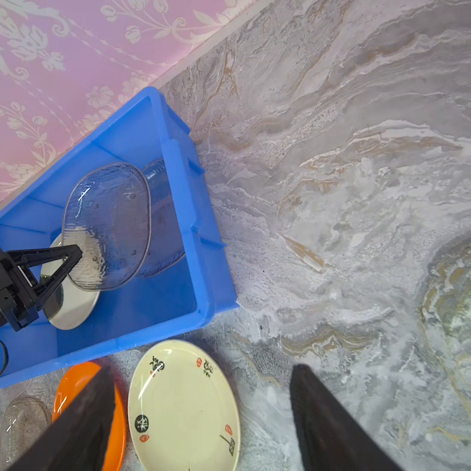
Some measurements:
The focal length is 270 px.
1. Moving the orange plate @ (x=77, y=376) away from the photo's centre by pulling: which side is the puller on, left or right?
A) right
B) left
B
2. If the robot was trying to centre the orange plate @ (x=77, y=376), did its aim overshoot to the left?
A) yes
B) no
B
